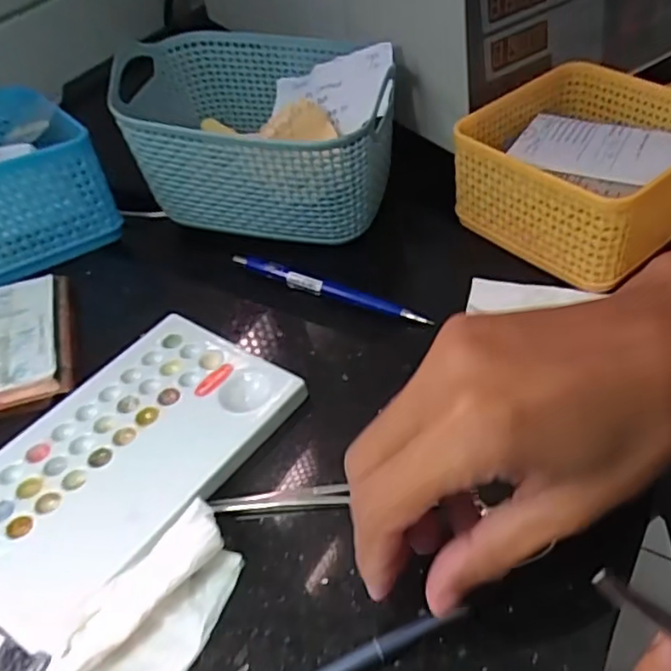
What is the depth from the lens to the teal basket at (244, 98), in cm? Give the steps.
Edge pixels: (109, 111), (393, 111)
Actual span across the view ≈ 19.1 cm
Span in pixels = 393 - 109 = 284 px
Focal length ≈ 620 px
Distance from the camera = focal length · actual span / span in pixels = 620 · 19.1 / 284 = 41.7 cm
